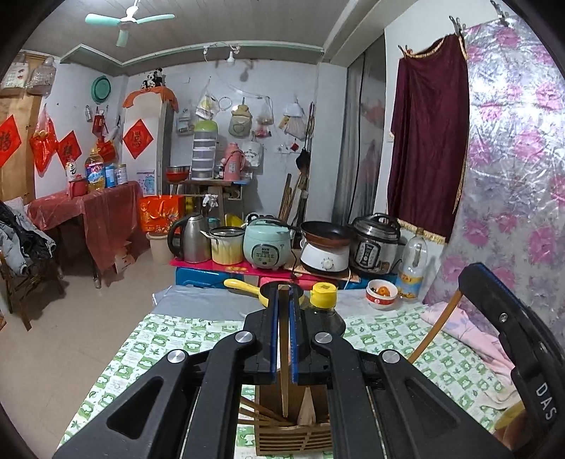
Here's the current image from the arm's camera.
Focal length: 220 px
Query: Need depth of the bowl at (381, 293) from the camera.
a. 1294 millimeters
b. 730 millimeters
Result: b. 730 millimeters
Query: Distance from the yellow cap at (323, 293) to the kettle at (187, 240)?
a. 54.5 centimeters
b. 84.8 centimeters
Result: b. 84.8 centimeters
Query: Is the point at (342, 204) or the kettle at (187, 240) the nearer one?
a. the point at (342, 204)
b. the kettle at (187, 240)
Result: b. the kettle at (187, 240)
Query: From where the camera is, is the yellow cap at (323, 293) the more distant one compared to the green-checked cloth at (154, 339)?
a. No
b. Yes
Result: a. No
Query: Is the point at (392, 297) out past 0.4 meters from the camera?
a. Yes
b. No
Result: a. Yes
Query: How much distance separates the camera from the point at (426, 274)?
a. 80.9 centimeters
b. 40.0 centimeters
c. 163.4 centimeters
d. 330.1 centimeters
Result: a. 80.9 centimeters
